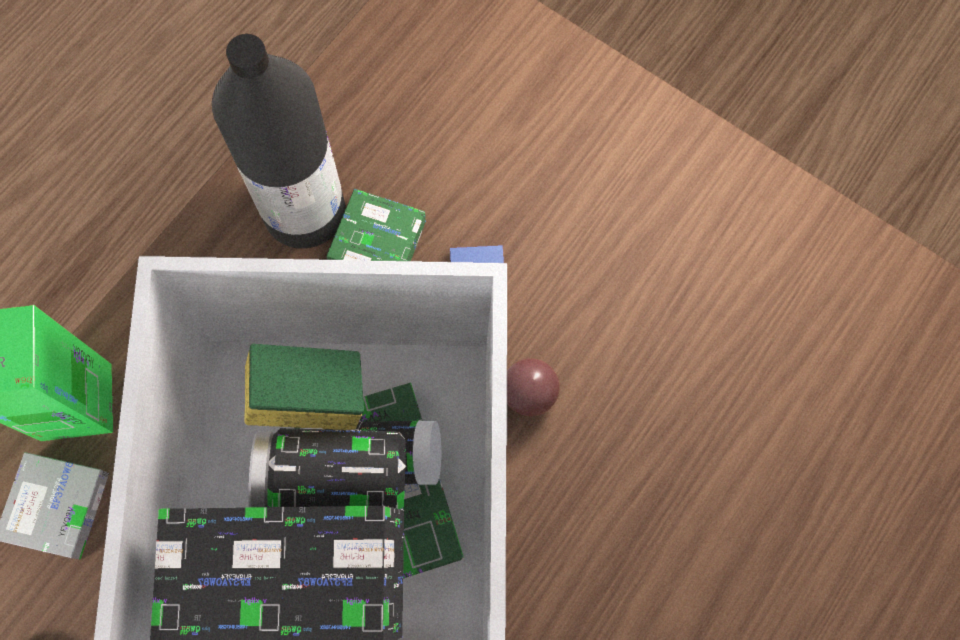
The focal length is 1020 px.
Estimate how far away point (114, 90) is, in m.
1.934
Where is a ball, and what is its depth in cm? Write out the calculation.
Position in the image: (531, 387)
Edges: (532, 415), (534, 359)
Size in pixels = √((534 - 532)² + (415 - 359)²) = 56 px
Real size ≈ 5.4 cm
Depth = focal length · real size / size in pixels = 1020 · 5.4 / 56 = 98.4 cm
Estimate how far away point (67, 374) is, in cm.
89.7
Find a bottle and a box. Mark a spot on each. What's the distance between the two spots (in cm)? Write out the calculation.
Bottle: pixel (279, 143), depth ≈ 84.3 cm
Box: pixel (52, 505), depth ≈ 95.9 cm
Gap across the image ≈ 40.0 cm
Depth gap = 95.9 - 84.3 = 11.6 cm
Straight-line distance = √(gap across the image² + depth gap²) = √(40.0² + 11.6²) = 41.6 cm
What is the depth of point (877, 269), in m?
1.073
